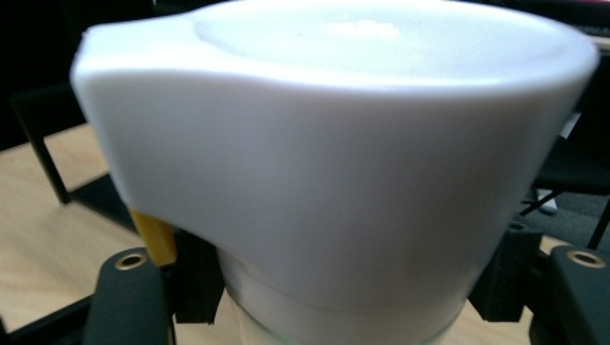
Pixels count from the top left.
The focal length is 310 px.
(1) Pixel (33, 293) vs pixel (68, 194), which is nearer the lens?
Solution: pixel (33, 293)
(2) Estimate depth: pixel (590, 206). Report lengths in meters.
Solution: 1.59
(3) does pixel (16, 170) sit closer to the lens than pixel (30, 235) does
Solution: No.
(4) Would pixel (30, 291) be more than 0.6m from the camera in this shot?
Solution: No.
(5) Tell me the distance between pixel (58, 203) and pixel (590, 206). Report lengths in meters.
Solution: 2.15
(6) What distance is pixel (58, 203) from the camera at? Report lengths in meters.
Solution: 0.35
